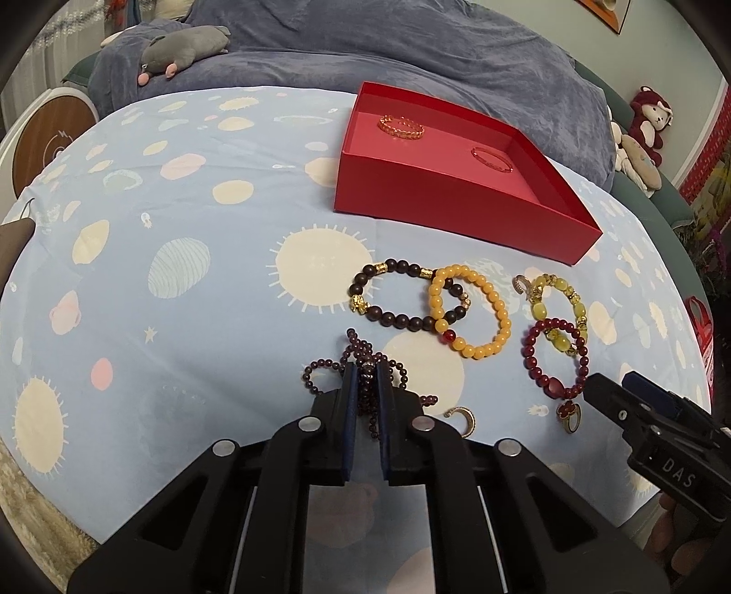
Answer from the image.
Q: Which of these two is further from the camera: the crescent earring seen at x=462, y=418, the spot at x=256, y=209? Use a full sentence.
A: Of the crescent earring seen at x=462, y=418 and the spot at x=256, y=209, the more remote from the camera is the spot at x=256, y=209.
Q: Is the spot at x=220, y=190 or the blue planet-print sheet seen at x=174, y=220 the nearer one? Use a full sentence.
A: The spot at x=220, y=190 and the blue planet-print sheet seen at x=174, y=220 differ in depth, and the closer of them is the blue planet-print sheet seen at x=174, y=220.
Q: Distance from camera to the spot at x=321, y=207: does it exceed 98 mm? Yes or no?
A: Yes.
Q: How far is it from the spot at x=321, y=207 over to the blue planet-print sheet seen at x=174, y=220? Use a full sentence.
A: The actual distance between the spot at x=321, y=207 and the blue planet-print sheet seen at x=174, y=220 is close to 114 mm.
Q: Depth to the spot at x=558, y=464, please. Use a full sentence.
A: Along the camera's viewing axis, the spot at x=558, y=464 is 120 mm out.
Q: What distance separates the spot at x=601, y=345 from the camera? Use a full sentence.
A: From the lens, the spot at x=601, y=345 is about 180 mm away.
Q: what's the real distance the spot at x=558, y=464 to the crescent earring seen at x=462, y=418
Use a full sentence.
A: The distance separating the spot at x=558, y=464 and the crescent earring seen at x=462, y=418 is roughly 80 mm.
